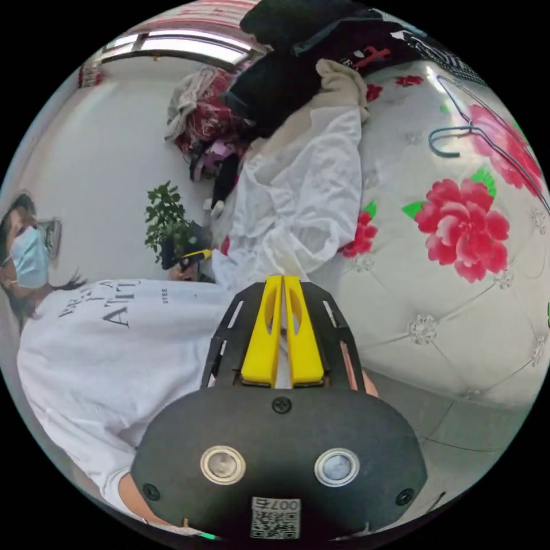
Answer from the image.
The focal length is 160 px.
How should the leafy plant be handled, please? Gently, without crushing the leaves
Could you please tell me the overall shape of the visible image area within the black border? Roughly circular
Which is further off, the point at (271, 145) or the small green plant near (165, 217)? The small green plant near (165, 217).
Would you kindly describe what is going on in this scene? A person wearing a face mask and a white top with dark lettering is in an indoor space, next to a pile of clothes and fabric. There is a pale tufted surface with a floral print nearby, and some green leaves can be seen against a plain wall. A black gripper with yellow jaws is in the foreground.
